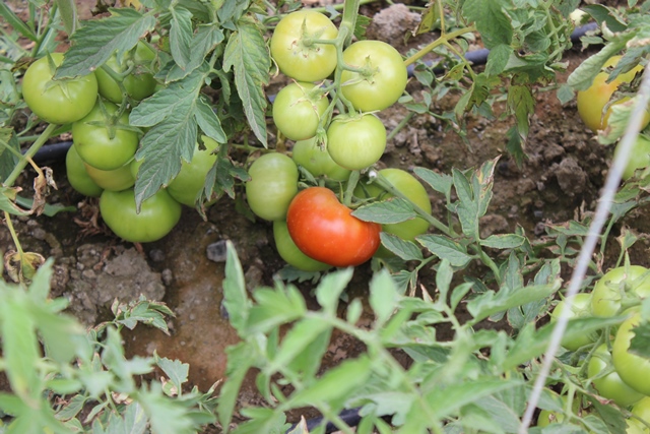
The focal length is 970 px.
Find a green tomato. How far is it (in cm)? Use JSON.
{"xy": [140, 222], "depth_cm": 89.3}
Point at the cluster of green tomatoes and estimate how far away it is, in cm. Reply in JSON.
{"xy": [329, 145], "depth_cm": 76.9}
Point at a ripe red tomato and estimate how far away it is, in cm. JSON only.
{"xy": [330, 229], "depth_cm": 83.2}
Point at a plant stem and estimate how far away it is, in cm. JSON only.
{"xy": [28, 156], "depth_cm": 81.2}
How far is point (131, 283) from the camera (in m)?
0.942
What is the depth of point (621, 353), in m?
0.604
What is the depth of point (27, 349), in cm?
46.2
